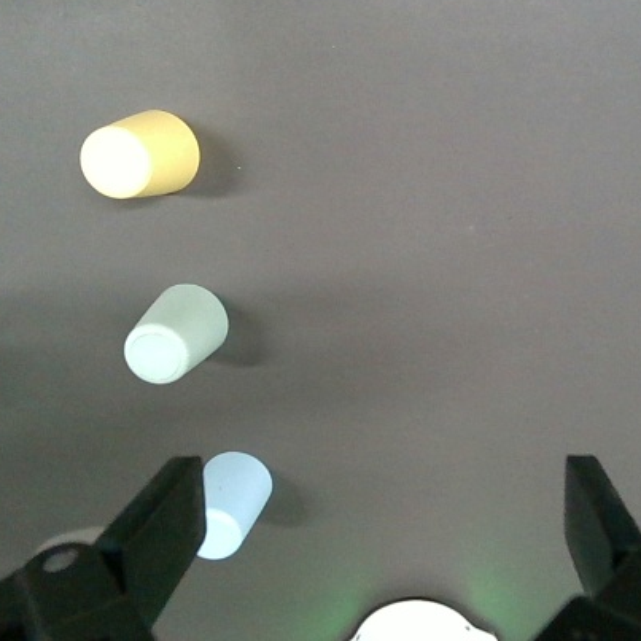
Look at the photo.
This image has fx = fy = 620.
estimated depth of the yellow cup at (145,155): 485 millimeters
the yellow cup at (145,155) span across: 66 millimeters
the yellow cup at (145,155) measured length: 99 millimeters
